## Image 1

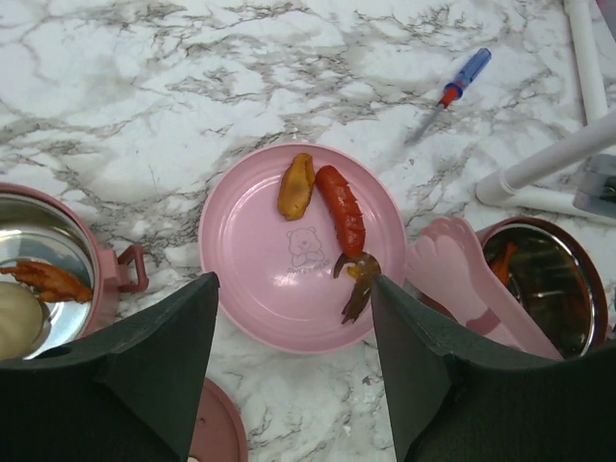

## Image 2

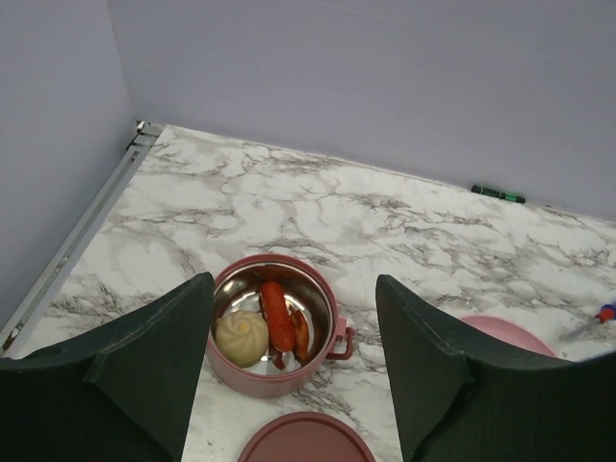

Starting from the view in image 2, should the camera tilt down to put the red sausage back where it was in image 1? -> yes
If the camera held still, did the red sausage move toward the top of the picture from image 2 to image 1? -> yes
